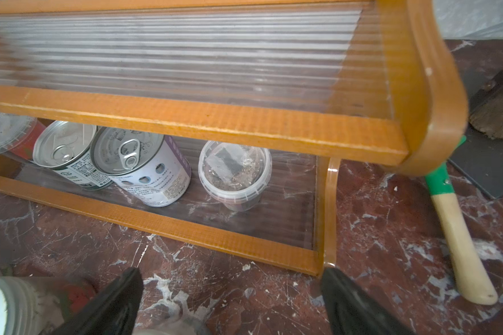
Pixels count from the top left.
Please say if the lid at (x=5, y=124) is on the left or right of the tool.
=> Should be left.
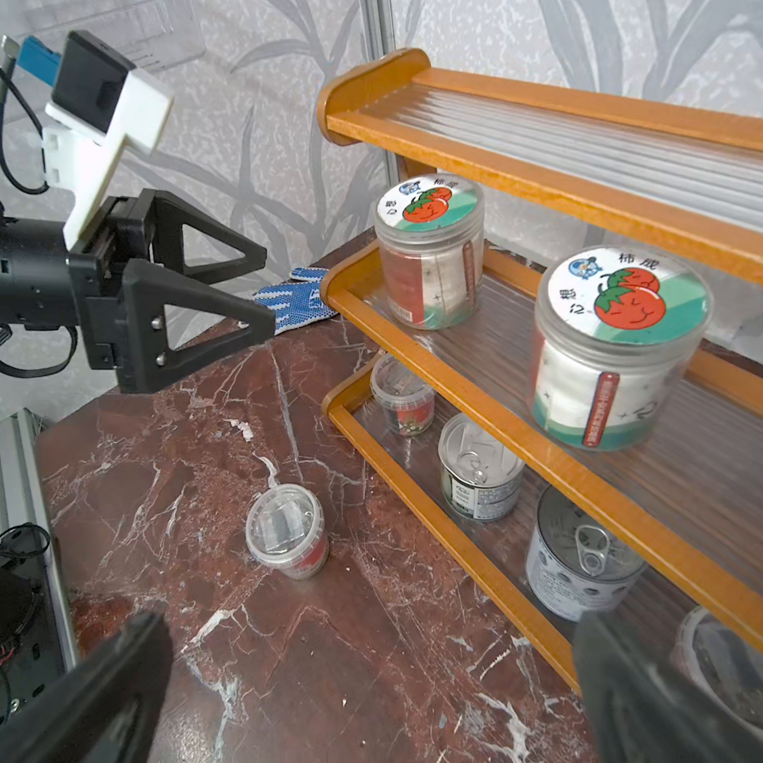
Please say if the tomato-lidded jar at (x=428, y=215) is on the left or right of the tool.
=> Should be right.
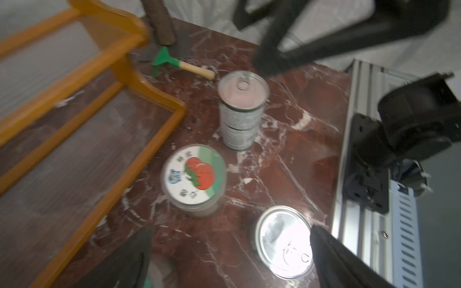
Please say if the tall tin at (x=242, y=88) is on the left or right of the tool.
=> Should be right.
